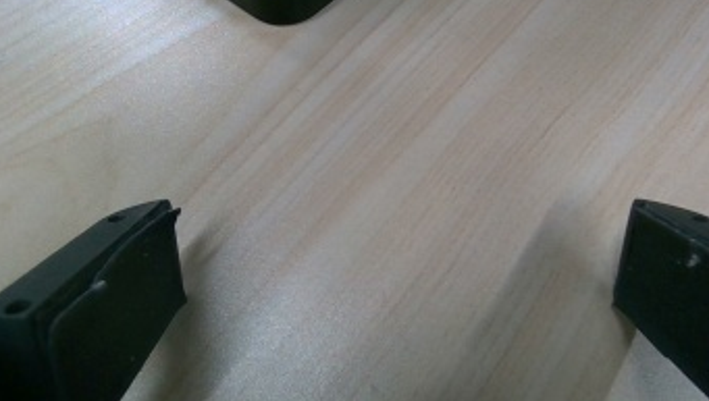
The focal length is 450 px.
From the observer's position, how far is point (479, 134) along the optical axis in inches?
4.60

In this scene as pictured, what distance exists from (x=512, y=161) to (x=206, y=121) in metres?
0.079

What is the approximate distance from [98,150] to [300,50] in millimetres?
59

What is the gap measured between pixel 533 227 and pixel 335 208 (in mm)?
47

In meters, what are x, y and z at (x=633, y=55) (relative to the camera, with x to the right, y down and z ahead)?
(0.081, -0.042, 0.129)

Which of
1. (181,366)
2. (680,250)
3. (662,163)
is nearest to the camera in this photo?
(680,250)

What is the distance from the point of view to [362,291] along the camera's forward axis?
0.327ft

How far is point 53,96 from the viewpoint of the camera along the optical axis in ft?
0.393

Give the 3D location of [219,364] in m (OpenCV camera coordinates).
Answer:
(-0.028, 0.034, 0.093)

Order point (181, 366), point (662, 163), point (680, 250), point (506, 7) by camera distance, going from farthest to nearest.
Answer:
1. point (506, 7)
2. point (662, 163)
3. point (181, 366)
4. point (680, 250)

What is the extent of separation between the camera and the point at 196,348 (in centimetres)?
9.4

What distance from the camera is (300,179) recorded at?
0.110 meters

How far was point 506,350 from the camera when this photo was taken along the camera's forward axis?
95mm

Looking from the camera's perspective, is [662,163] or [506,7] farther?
[506,7]

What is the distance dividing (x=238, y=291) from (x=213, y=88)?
0.186 ft

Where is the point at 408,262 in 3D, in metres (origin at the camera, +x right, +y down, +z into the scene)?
(0.012, 0.014, 0.102)

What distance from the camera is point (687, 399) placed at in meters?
0.092

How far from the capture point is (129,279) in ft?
0.225

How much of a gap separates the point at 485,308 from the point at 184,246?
69 millimetres

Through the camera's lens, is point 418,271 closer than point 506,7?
Yes

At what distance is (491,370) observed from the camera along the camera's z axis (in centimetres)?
9.3

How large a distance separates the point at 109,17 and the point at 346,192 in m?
0.091

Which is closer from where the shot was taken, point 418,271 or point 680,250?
point 680,250
